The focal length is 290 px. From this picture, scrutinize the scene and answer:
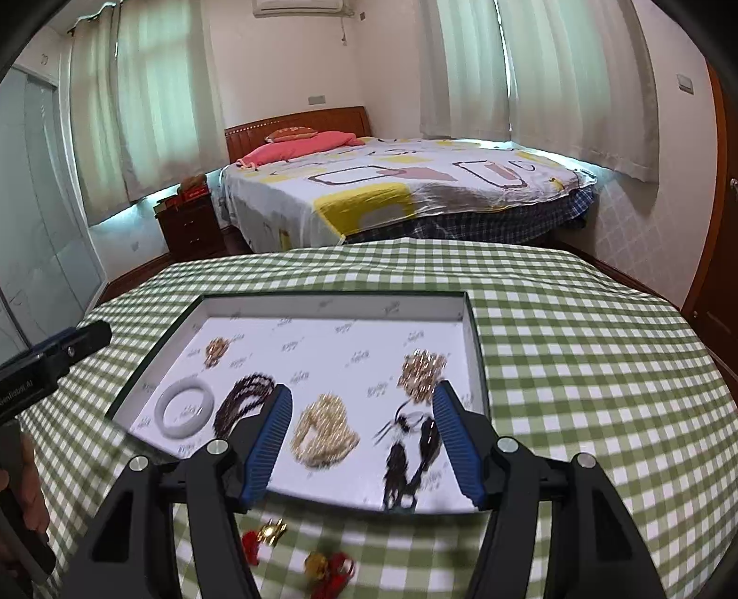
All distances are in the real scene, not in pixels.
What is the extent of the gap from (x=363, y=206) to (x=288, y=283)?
0.820ft

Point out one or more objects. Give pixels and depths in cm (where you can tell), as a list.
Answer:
- tray (476,344): 22.0 cm
- cream pearl strand (325,431)

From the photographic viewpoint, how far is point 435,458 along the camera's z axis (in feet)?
0.564

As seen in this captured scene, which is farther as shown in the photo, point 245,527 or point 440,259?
point 440,259

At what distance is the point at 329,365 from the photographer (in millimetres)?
259

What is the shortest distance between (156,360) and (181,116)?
2.390 m

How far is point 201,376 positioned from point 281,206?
516mm

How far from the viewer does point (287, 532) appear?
0.134 meters

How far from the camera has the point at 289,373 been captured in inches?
10.05

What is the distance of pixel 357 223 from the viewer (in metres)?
0.560

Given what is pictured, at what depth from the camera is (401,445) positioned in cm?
18.3

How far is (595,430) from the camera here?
0.162 meters

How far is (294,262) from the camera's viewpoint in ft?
1.555

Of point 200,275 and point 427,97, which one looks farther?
point 427,97

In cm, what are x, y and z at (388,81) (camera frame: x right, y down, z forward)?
(18.5, -194.8, 201.9)

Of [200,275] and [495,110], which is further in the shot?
[495,110]

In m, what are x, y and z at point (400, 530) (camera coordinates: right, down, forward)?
(0.020, 0.140, 0.134)

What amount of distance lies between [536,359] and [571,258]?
1.040 ft
